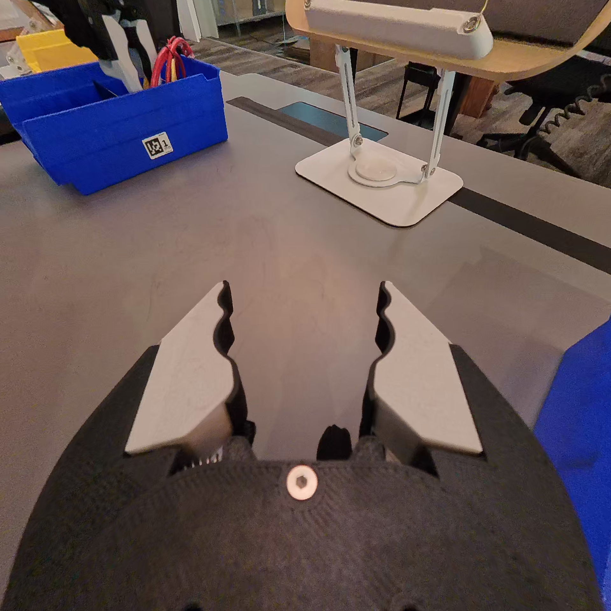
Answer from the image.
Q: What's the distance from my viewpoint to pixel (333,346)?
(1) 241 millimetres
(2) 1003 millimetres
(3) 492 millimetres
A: (1)
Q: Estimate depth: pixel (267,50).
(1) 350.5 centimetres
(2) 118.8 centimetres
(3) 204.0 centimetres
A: (1)
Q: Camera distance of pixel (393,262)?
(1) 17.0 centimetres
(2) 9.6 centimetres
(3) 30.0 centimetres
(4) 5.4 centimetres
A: (3)
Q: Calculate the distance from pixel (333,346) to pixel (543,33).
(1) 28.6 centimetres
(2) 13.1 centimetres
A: (1)
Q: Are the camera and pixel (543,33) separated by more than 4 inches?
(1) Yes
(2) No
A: (1)
